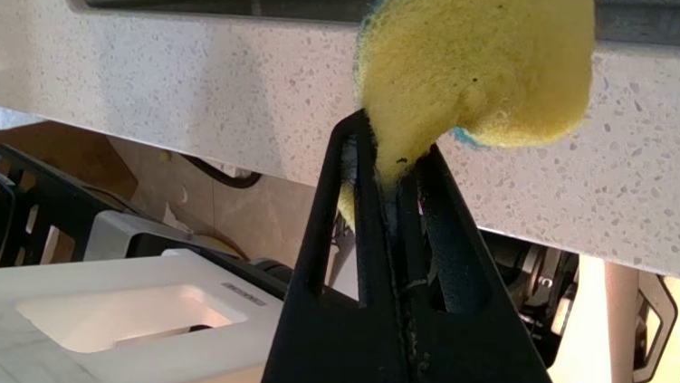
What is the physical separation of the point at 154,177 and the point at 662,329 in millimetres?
1494

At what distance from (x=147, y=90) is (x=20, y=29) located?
0.556ft

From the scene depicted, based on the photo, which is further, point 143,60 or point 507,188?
point 143,60

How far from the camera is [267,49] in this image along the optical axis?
0.382 m

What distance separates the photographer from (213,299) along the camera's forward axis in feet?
1.435

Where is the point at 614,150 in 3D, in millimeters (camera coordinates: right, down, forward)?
(130, -20, 281)

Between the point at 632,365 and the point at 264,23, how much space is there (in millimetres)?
883

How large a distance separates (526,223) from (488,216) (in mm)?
21

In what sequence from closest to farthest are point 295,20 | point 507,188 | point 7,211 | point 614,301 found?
point 507,188 → point 295,20 → point 7,211 → point 614,301

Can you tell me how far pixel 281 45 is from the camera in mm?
376

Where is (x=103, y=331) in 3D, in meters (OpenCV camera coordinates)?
(-0.146, 0.086, 0.364)

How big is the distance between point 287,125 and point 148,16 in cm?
14.7

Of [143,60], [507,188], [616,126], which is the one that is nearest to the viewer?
[616,126]

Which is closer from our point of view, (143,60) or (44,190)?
(143,60)

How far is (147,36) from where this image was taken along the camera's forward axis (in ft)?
1.429

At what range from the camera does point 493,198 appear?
0.325 meters

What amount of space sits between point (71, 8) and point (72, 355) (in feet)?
1.023

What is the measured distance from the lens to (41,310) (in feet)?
1.073

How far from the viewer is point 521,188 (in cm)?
31.3

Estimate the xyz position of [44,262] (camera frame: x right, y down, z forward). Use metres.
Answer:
(-0.309, 0.073, 0.611)

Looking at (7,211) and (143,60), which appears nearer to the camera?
(143,60)

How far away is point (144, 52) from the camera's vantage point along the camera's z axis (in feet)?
1.448

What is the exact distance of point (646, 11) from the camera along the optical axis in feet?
1.305
